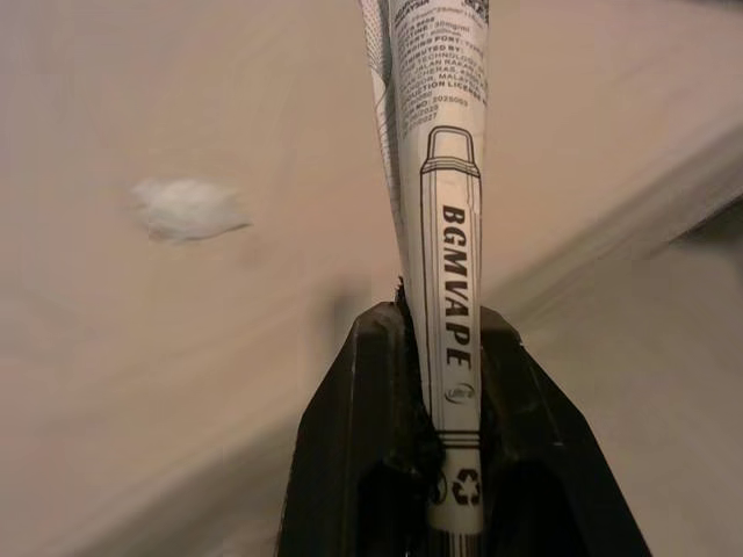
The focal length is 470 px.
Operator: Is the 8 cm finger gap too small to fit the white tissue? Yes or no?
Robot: No.
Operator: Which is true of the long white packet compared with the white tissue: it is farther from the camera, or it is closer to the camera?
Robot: Closer.
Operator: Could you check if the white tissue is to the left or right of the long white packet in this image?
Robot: Left.
